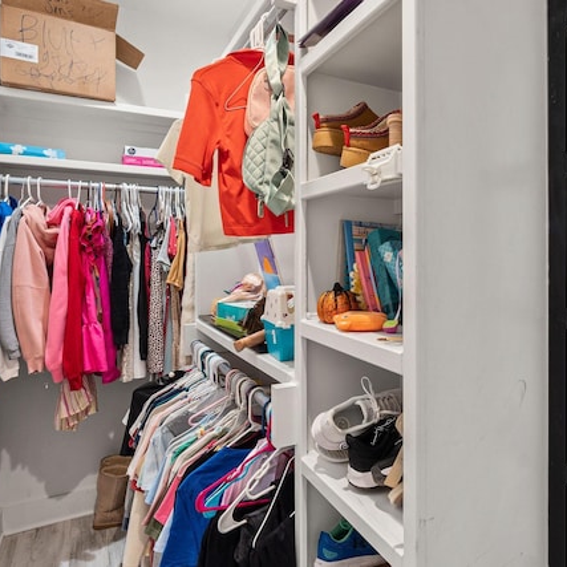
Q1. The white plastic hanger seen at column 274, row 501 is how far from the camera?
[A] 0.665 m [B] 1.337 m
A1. [B] 1.337 m

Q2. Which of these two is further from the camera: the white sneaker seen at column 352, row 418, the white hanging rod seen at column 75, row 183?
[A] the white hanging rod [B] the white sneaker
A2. [A] the white hanging rod

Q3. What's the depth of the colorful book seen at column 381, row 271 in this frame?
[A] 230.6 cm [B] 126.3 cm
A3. [B] 126.3 cm

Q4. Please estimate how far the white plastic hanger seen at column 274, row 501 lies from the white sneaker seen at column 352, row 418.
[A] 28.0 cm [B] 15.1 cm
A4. [A] 28.0 cm

